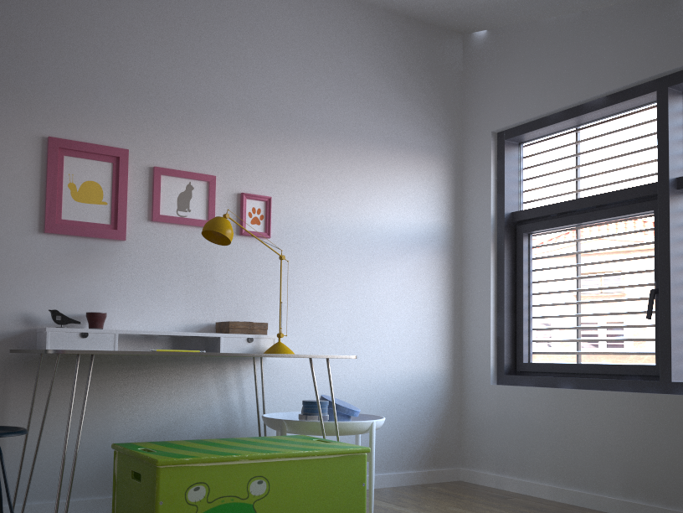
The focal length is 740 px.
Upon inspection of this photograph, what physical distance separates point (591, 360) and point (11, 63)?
325 cm

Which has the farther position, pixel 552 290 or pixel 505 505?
pixel 552 290

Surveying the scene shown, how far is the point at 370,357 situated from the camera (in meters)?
4.25

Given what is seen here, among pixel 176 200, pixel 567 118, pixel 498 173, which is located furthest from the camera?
pixel 498 173

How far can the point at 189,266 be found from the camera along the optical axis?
3.69 meters

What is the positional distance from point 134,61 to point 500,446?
114 inches

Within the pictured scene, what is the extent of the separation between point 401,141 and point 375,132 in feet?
0.63

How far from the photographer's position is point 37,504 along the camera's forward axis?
3154 millimetres

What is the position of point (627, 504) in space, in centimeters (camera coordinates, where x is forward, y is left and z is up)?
(357, -138, -120)

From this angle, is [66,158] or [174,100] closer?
[66,158]

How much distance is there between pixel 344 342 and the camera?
13.7ft

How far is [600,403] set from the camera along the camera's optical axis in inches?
148

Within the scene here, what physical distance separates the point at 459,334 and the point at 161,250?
78.1 inches

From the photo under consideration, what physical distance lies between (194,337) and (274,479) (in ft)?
4.44

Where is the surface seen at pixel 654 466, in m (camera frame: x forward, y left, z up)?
(3.49, -1.47, -0.99)

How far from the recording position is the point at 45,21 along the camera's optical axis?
3.43 meters

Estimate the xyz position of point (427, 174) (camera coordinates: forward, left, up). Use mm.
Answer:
(4632, -525, 498)

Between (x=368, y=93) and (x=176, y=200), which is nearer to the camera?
(x=176, y=200)

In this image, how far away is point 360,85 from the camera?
441 cm

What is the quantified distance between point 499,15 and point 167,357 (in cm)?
269

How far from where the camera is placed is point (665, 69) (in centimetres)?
368

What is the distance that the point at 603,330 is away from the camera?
4.01m

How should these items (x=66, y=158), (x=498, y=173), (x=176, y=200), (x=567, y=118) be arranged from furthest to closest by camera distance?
1. (x=498, y=173)
2. (x=567, y=118)
3. (x=176, y=200)
4. (x=66, y=158)
